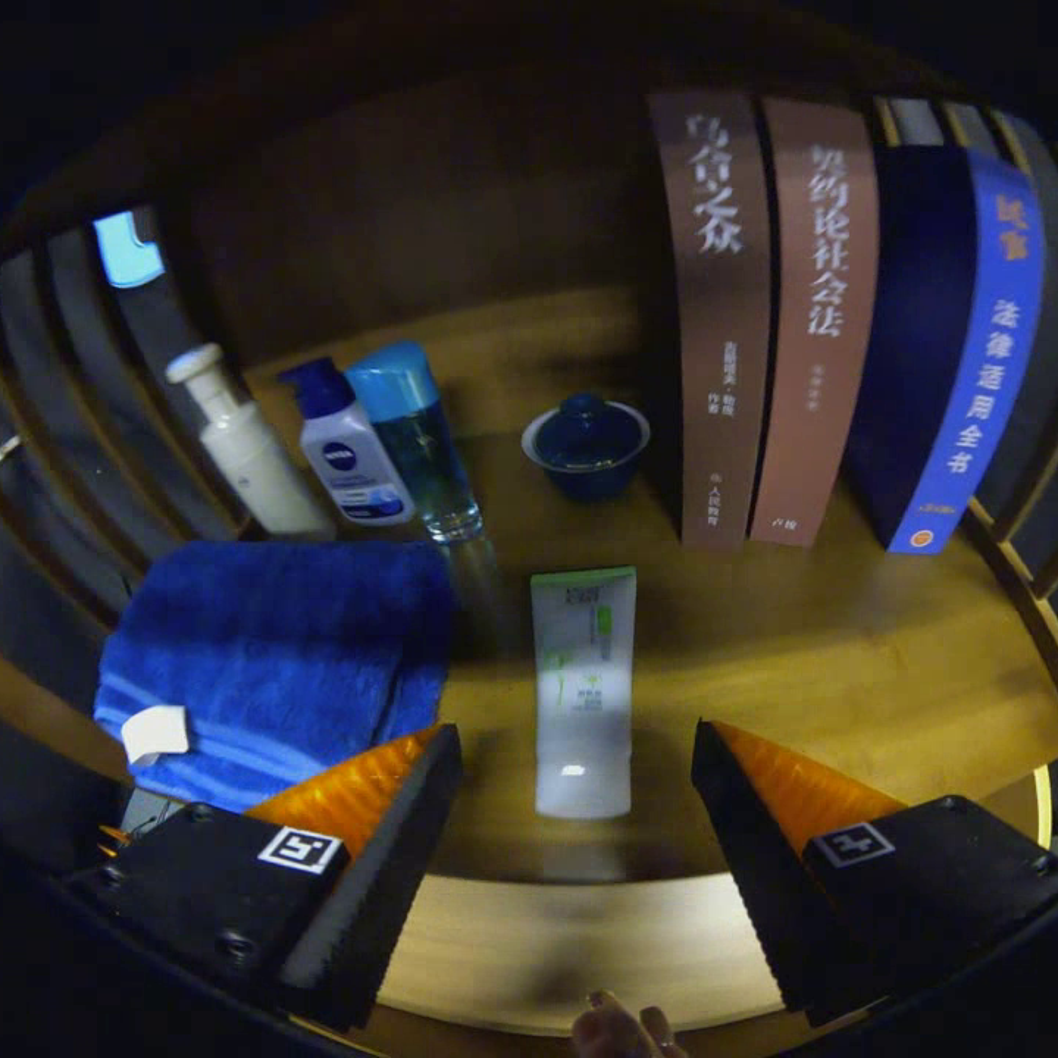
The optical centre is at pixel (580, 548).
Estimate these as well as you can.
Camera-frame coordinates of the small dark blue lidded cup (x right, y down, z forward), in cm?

(0.5, -6.7, 26.7)

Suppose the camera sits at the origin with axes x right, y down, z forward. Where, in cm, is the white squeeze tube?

(0.2, 7.1, 20.5)

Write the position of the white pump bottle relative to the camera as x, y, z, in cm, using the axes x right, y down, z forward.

(-19.6, -6.7, 22.7)

